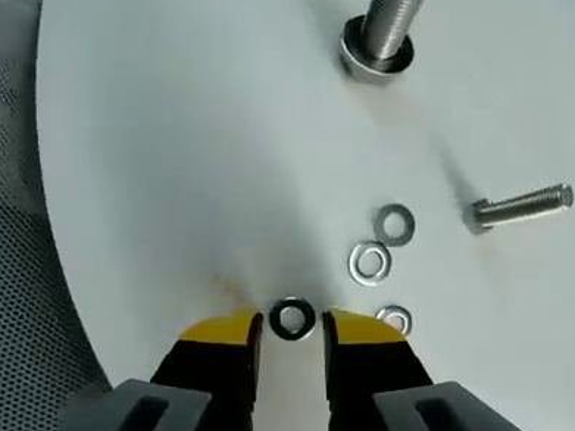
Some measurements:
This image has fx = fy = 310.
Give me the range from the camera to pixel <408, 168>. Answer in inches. roughly 5.4 in
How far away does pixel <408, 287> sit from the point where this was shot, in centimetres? roughly 13.0 cm
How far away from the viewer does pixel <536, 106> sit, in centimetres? roughly 14.2 cm
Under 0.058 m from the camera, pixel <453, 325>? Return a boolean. false
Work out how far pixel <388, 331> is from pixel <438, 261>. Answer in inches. roughly 2.2 in
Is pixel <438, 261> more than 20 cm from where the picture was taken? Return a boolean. false
